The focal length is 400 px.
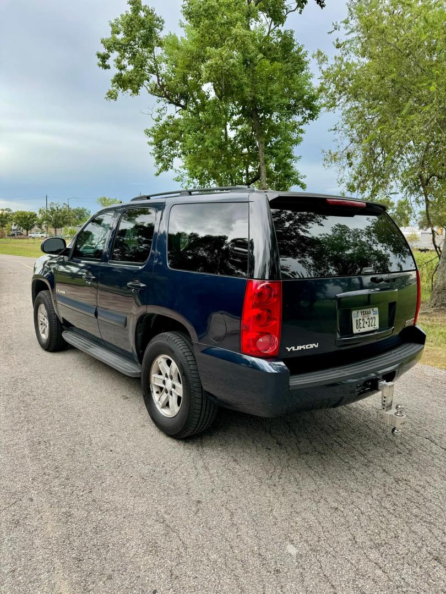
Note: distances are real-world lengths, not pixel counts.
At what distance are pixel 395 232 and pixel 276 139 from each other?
17007mm

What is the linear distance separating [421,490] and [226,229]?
7.08ft

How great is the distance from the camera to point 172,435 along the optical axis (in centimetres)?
320

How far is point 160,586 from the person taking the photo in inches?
73.9

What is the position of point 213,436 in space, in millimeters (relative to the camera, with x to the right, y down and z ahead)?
(-79, 1145, 3301)

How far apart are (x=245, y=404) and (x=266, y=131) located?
60.5 feet

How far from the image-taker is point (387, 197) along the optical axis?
11648 millimetres

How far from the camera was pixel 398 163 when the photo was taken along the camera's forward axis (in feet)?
33.0

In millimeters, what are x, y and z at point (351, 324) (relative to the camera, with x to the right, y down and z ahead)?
(894, 190, 2822)

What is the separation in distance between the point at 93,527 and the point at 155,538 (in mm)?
369

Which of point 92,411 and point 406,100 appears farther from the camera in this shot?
point 406,100

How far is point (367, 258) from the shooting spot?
3.05 meters

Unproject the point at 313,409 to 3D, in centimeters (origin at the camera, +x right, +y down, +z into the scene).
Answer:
(60, 75, 271)

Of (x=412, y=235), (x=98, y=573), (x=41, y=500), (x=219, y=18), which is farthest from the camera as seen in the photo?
(x=412, y=235)

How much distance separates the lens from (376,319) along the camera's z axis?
3.01m

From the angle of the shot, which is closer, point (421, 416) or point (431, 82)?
point (421, 416)

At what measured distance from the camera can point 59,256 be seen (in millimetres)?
5219

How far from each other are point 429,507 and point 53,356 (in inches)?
182

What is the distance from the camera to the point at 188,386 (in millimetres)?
2959

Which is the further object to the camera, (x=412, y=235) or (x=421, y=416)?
(x=412, y=235)

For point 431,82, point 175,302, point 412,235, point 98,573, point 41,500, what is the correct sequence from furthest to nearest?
point 412,235 → point 431,82 → point 175,302 → point 41,500 → point 98,573

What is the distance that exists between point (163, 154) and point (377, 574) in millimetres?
23526

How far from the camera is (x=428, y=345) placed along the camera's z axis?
6438mm
